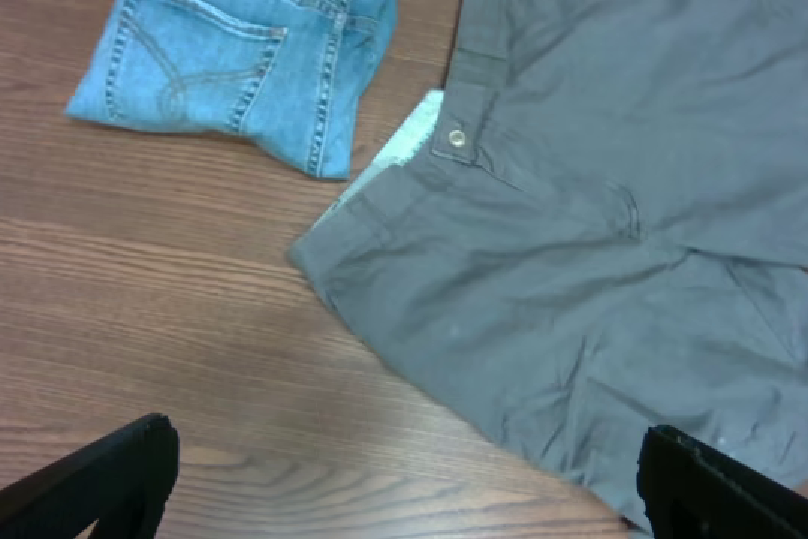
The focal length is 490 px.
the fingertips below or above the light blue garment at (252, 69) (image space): Below
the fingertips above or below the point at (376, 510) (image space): Above
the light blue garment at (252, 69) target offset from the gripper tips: 130 millimetres to the left; 46 millimetres up; 354 millimetres forward
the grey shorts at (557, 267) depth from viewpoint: 451 millimetres
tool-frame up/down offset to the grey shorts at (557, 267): 124 millimetres down
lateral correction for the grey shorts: Right
